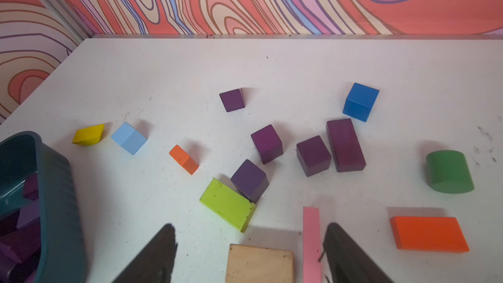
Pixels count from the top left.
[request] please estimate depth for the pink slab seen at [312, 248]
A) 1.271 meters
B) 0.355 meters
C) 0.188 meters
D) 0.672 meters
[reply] C
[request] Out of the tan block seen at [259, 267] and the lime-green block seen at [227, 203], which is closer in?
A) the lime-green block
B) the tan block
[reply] B
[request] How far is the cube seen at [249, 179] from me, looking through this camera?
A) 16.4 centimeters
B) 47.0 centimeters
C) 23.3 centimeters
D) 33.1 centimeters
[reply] C
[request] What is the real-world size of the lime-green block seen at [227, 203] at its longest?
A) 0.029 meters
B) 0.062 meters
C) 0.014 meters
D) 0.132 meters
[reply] B
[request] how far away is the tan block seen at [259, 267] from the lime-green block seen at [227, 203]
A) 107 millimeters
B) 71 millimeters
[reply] B
